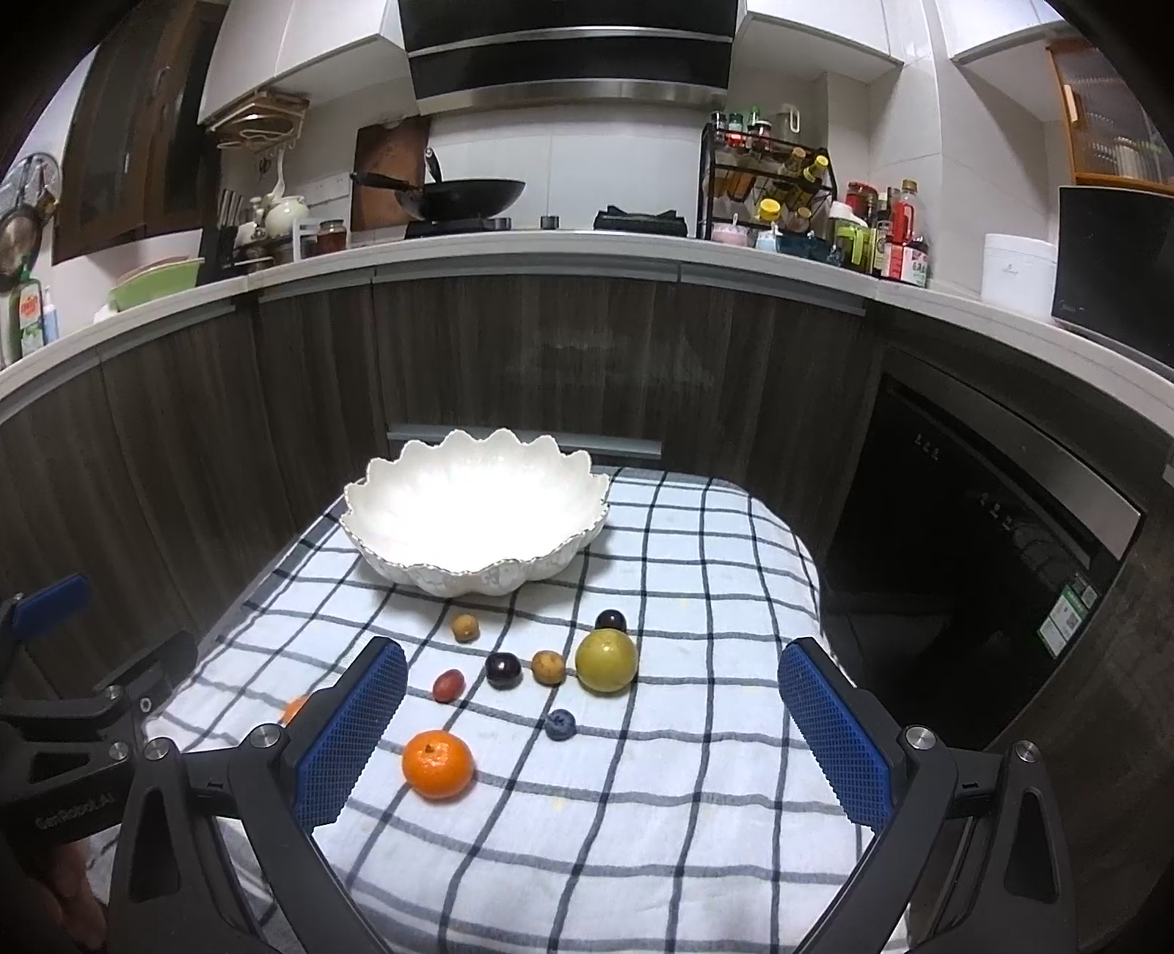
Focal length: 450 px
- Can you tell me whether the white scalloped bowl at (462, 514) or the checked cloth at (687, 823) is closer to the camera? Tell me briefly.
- Should be the checked cloth.
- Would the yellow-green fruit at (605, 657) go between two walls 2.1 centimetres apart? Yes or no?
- no
